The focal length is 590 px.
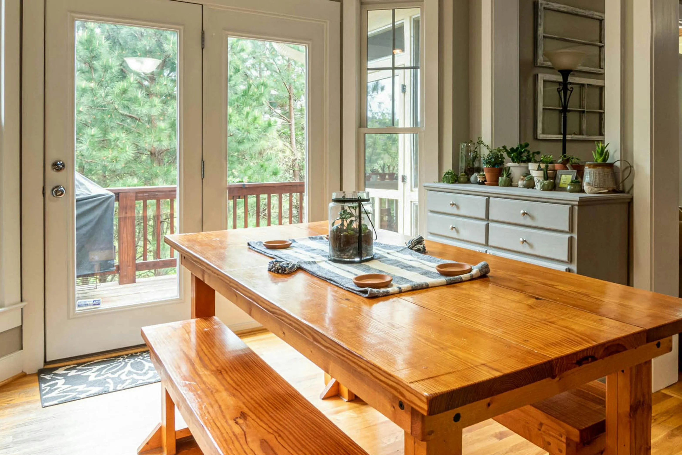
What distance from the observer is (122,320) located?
11.6ft

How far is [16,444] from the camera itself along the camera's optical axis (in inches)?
97.2

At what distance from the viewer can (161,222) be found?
11.9ft

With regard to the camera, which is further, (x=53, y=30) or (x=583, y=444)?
(x=53, y=30)

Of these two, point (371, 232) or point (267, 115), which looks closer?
point (371, 232)

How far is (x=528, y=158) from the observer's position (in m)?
3.33

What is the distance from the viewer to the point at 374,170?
4015 millimetres

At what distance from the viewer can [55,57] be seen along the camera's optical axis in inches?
129

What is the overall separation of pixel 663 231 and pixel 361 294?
6.43 ft

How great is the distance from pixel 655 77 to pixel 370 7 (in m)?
1.99

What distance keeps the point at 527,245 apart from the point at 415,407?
7.12 feet

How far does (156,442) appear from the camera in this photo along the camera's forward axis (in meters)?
2.38

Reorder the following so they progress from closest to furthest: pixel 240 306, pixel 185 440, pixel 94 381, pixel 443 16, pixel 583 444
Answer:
pixel 583 444
pixel 240 306
pixel 185 440
pixel 94 381
pixel 443 16

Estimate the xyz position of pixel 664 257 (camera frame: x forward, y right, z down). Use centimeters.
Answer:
(273, 158, 15)

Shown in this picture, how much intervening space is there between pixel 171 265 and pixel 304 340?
2579mm

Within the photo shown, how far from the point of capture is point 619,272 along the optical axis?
276 cm

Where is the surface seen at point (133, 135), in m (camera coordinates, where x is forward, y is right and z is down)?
(3.50, -1.15, -0.51)

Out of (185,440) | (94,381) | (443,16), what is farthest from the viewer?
(443,16)

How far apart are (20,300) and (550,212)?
2719mm

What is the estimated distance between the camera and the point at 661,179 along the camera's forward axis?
269 cm

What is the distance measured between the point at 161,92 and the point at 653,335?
3.09 m

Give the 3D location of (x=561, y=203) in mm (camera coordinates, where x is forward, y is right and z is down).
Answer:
(2673, 1029, -113)

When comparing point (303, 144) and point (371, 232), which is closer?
point (371, 232)
